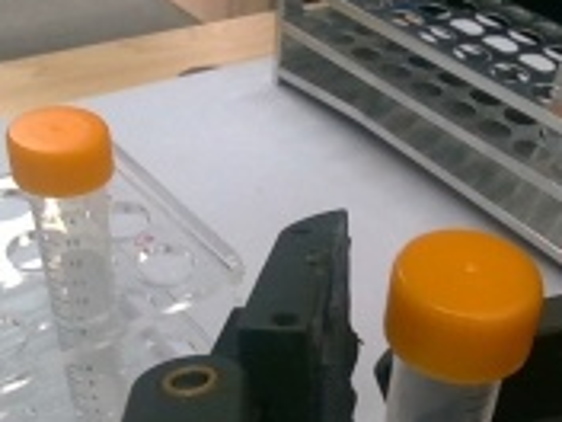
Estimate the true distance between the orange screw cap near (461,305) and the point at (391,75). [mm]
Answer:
Around 316 mm
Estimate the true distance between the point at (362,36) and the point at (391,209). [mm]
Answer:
Around 110 mm
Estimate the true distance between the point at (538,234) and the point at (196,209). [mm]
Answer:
Around 165 mm
